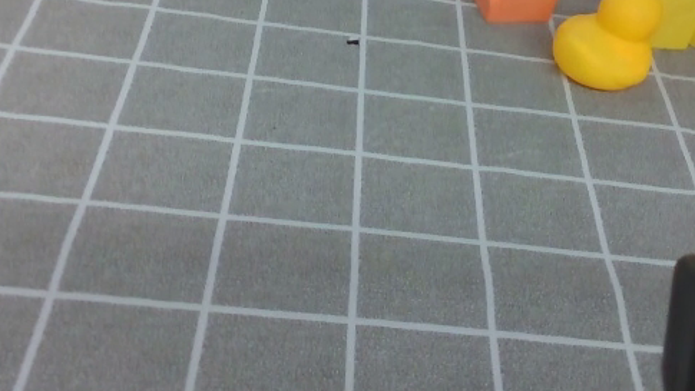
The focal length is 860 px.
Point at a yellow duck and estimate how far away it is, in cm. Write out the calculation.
Position in the image: (601, 47)
Opposite edges: (562, 23), (650, 44)
Apparent size = sqrt((650 - 562)**2 + (44 - 23)**2) = 90 px
True size ~ 4.4 cm
Distance = focal length * true size / apparent size = 860 * 4.4 / 90 = 42.0 cm
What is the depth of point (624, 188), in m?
0.378
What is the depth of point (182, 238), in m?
0.318
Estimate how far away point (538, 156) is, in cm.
38.3
